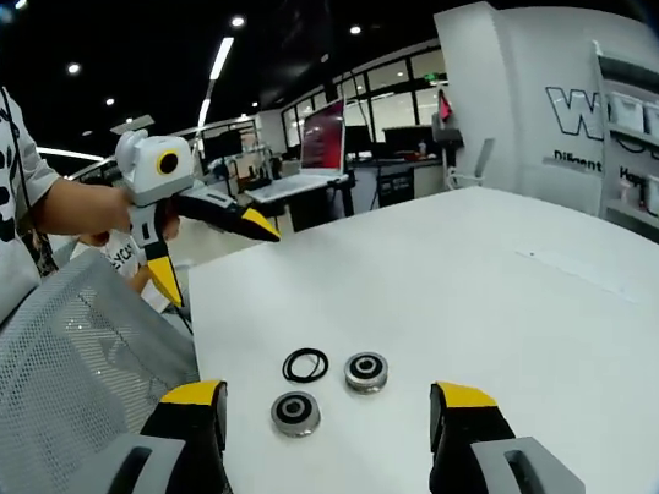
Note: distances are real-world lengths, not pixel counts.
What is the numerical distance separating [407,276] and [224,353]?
11.41 inches

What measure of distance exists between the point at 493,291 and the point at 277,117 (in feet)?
18.22

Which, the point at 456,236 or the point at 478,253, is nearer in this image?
the point at 478,253

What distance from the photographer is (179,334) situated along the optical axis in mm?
303

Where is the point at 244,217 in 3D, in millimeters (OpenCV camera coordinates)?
(-89, -32, 262)

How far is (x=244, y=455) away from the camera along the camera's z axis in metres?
0.16

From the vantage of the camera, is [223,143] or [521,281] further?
[223,143]

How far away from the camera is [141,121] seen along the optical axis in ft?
10.17

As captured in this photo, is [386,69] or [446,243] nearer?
[446,243]

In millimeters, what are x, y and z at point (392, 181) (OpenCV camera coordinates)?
(548, -573, 2170)

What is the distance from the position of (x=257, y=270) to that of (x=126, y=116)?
4701mm

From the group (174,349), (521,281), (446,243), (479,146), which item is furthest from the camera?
(479,146)

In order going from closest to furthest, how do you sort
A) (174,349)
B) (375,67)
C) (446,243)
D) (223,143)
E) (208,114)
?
(174,349)
(446,243)
(223,143)
(375,67)
(208,114)

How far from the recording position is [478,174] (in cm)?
205.9

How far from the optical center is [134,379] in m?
0.17

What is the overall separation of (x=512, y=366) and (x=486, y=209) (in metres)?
0.61

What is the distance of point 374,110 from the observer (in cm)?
392.4

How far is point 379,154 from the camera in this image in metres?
2.78

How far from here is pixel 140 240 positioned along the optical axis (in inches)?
8.16

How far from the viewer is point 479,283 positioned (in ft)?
1.15

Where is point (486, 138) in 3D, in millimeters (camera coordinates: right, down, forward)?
(1424, -998, 1897)

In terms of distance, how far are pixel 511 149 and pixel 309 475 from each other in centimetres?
242.0

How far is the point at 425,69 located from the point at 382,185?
222.6 cm
